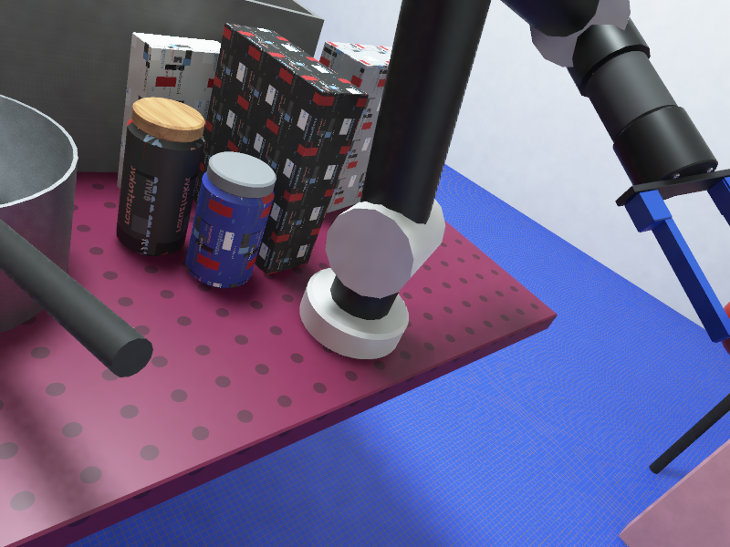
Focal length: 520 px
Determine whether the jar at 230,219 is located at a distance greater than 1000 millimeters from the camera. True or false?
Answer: false
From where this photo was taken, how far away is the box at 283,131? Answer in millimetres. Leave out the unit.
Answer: 500
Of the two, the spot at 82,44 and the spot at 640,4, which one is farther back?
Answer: spot at 640,4
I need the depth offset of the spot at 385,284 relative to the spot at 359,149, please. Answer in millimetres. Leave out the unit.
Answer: -232
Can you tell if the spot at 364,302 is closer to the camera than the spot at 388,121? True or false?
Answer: false
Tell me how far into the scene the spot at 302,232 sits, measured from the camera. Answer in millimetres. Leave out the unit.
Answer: 564
